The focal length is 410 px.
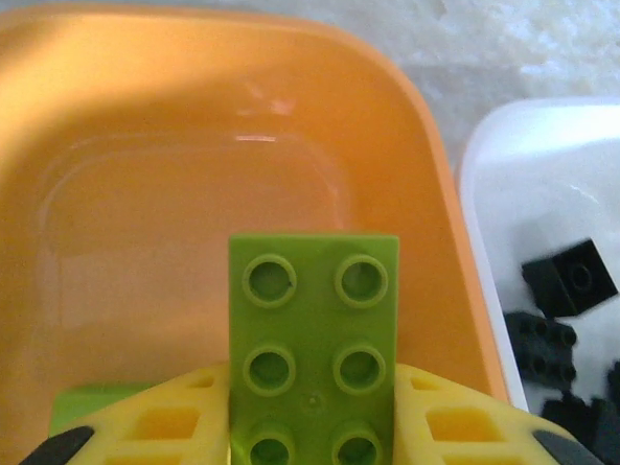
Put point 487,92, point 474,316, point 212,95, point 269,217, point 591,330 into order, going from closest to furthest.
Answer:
point 474,316 → point 212,95 → point 269,217 → point 591,330 → point 487,92

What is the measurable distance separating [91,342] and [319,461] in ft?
0.388

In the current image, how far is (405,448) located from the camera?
59 millimetres

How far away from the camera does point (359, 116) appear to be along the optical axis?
0.166 m

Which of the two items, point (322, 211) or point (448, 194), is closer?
point (448, 194)

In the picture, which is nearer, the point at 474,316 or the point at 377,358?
the point at 377,358

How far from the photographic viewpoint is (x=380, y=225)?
177mm

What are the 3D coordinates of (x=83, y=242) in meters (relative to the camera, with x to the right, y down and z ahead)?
(-0.090, 0.004, 0.162)

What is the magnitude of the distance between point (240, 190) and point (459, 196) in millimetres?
94

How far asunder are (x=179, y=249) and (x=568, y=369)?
18.4cm

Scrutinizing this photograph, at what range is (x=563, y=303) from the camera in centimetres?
19.8

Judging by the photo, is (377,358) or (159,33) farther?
(159,33)

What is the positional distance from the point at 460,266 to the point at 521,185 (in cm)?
12.4

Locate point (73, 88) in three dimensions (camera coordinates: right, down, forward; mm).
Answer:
(-83, -50, 142)

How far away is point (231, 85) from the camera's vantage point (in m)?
0.162

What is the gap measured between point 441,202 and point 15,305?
0.155 m

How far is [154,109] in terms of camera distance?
164 millimetres

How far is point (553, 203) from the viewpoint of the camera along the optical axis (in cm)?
23.7

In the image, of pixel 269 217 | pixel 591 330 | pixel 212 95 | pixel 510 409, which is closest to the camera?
pixel 510 409

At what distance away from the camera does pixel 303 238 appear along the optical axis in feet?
0.235

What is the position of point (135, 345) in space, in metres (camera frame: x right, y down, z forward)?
(-0.068, 0.044, 0.159)

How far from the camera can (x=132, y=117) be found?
6.47 inches

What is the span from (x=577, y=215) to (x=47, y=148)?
10.74 inches
